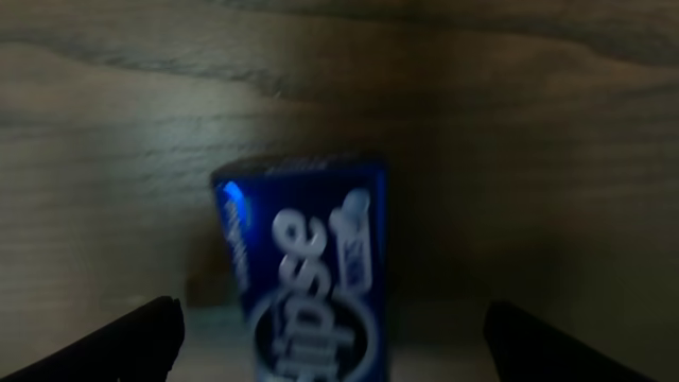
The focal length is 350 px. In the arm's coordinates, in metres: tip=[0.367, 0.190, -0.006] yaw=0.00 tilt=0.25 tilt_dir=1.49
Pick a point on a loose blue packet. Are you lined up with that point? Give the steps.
Loose blue packet: at (308, 264)
Where the gripper would land: (338, 300)
Error right in the image: about -0.008 m
Error up in the image: about 0.019 m
Image right, in the arm's axes = (cos(yaw), sin(yaw)) = (cos(0.00), sin(0.00)) = (1.000, 0.000)
Image up, in the arm's axes = (-sin(yaw), cos(yaw)) = (0.000, 1.000)
Move = error right * image right + error up * image up = -0.008 * (1.000, 0.000) + 0.019 * (0.000, 1.000) = (-0.008, 0.019) m
New position = tip + move = (0.367, 0.190) + (-0.008, 0.019) = (0.359, 0.209) m
Distance to move = sqrt((-0.008)^2 + 0.019^2) = 0.021 m
Lined up (within 0.02 m)? 0.021 >= 0.02, so no
